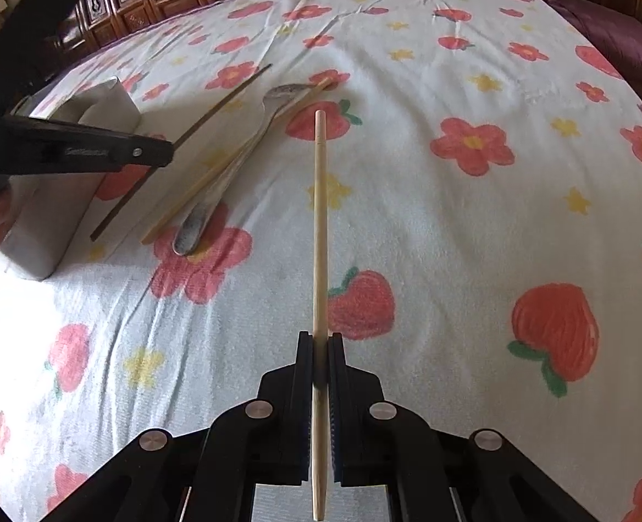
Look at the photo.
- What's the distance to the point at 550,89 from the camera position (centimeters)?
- The depth is 21.2 centimeters.
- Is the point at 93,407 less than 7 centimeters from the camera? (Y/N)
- N
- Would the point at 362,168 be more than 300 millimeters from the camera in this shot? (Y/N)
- N
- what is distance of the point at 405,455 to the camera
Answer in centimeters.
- Around 6.4 centimeters.
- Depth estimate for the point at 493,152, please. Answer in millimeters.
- The depth is 186 millimeters.
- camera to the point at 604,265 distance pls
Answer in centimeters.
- Approximately 13.4 centimeters.
